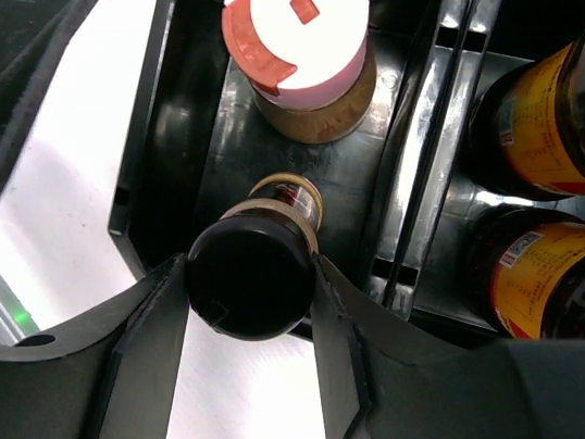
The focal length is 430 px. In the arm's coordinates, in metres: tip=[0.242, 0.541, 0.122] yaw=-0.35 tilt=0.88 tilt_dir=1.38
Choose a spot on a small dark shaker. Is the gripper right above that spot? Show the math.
Small dark shaker: at (250, 278)
Going straight down, the gripper lands at: (250, 263)
Offset right in the picture ≈ 0.005 m
Offset up in the picture ≈ -0.001 m
Picture right, in the arm's axes = (cos(yaw), sin(yaw)) = (cos(-0.35), sin(-0.35)) = (0.939, -0.343)
Picture up, in the arm's axes = (-sin(yaw), cos(yaw)) = (0.343, 0.939)
Move = offset right × picture right + offset up × picture up = 0.005 × (0.939, -0.343) + (-0.001) × (0.343, 0.939) = (0.004, -0.003) m
Goal = tip + move = (0.242, 0.541) + (0.004, -0.003) = (0.246, 0.538) m
Distance to move = √(0.004² + (-0.003)²) = 0.005 m
Lined up (within 0.02 m)? 0.005 < 0.02, so yes
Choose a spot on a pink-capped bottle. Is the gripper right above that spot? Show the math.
Pink-capped bottle: at (296, 26)
Going straight down, the gripper lands at: (250, 263)
Offset right in the picture ≈ 0.018 m
Offset up in the picture ≈ 0.077 m
Picture right, in the arm's axes = (cos(yaw), sin(yaw)) = (cos(-0.35), sin(-0.35)) = (0.939, -0.343)
Picture up, in the arm's axes = (-sin(yaw), cos(yaw)) = (0.343, 0.939)
Move = offset right × picture right + offset up × picture up = 0.018 × (0.939, -0.343) + 0.077 × (0.343, 0.939) = (0.043, 0.066) m
Goal = tip + move = (0.242, 0.541) + (0.043, 0.066) = (0.285, 0.607) m
Distance to move = √(0.043² + 0.066²) = 0.079 m
Lined up (within 0.02 m)? 0.079 ≥ 0.02, so no
